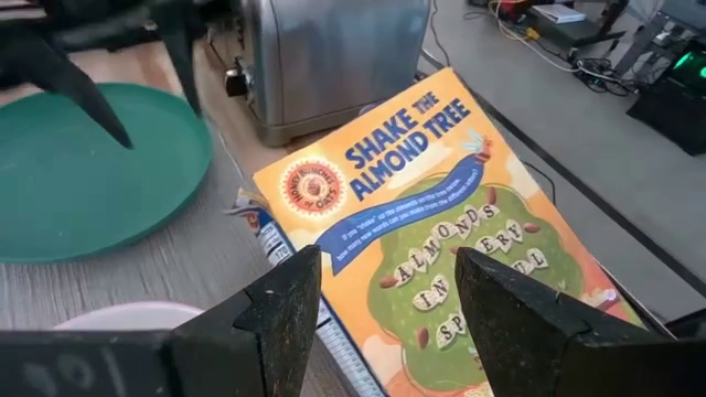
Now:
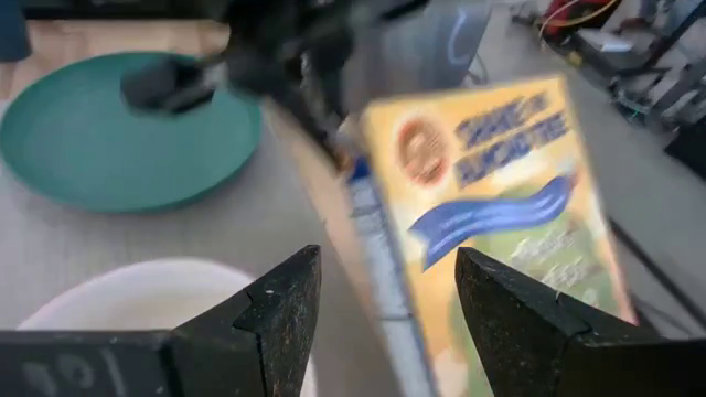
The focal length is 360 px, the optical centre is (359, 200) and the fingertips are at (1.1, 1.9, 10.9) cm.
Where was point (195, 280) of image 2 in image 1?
[155, 319]
